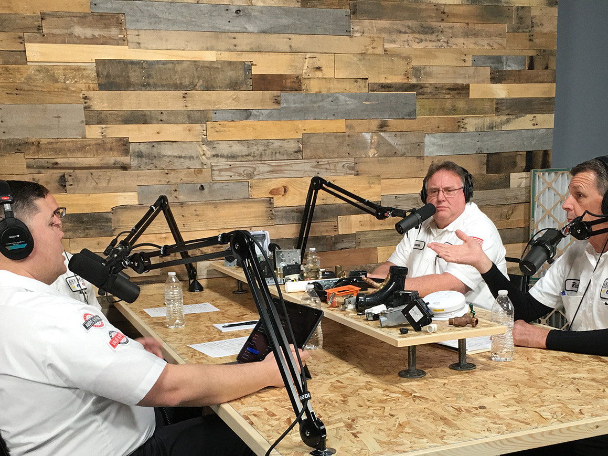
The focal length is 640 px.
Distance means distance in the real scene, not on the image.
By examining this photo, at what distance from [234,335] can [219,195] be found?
61.9 inches

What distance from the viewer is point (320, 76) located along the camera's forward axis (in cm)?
423

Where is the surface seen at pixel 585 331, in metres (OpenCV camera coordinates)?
(1.02, 0.37, 2.28)

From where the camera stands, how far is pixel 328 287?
9.23 ft

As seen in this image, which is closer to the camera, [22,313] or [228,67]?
[22,313]

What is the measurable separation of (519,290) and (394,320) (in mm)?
890

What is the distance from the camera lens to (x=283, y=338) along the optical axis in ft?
4.99

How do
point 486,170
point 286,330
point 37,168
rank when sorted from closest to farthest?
point 286,330, point 37,168, point 486,170

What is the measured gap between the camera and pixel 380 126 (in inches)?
173

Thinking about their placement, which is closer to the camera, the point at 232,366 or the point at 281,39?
the point at 232,366

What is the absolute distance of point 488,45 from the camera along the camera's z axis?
454 centimetres

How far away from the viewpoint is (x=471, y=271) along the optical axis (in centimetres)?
325

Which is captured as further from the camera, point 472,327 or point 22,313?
point 472,327

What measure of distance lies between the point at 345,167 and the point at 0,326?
9.44 ft

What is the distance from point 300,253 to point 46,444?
2031 mm

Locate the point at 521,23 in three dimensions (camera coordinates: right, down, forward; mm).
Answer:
(1574, -1478, 4581)

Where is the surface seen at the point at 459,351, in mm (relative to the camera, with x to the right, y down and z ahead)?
(533, 425, 2184)

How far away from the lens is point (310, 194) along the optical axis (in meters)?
4.07

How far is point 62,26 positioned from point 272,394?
278 cm

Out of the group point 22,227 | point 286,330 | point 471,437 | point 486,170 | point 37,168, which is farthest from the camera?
point 486,170

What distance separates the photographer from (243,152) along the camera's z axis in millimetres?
4144

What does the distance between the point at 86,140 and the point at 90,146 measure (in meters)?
0.04

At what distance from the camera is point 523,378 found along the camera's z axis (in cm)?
203
